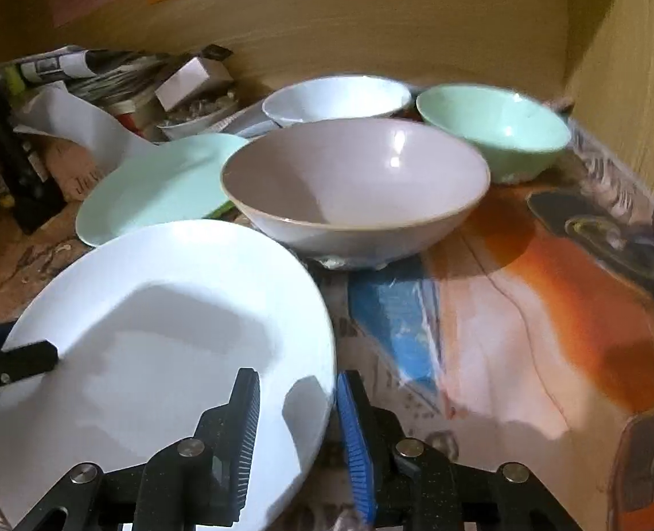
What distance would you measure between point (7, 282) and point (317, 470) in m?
0.341

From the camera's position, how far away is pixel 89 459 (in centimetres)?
11.9

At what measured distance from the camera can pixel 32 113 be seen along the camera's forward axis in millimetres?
271

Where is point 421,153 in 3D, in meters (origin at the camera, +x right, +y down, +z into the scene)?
(0.067, -0.079, 0.233)

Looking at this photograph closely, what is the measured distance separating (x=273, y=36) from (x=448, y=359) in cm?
40.5

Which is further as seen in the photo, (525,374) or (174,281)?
(174,281)

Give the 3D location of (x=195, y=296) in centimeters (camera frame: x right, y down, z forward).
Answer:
(-7.1, 1.6, 18.2)

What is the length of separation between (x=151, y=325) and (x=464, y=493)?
0.171 metres

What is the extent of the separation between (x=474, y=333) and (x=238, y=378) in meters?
0.112

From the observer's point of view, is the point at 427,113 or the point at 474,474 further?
the point at 427,113

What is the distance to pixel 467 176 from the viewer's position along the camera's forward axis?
0.191 metres

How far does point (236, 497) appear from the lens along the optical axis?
0.206 ft

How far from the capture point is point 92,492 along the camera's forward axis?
50 mm

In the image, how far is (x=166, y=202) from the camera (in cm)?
29.2

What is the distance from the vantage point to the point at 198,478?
6.4cm

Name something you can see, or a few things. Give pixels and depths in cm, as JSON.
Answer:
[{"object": "green bowl", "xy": [491, 127], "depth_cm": 32.0}, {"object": "pale pink bowl", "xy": [353, 184], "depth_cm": 25.8}, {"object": "white plate", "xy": [165, 328], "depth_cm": 17.3}, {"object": "white bowl", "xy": [336, 96], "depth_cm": 36.6}, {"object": "mint green plate", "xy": [153, 184], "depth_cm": 32.2}]

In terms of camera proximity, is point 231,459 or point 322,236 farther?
point 322,236

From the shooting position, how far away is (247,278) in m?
0.174
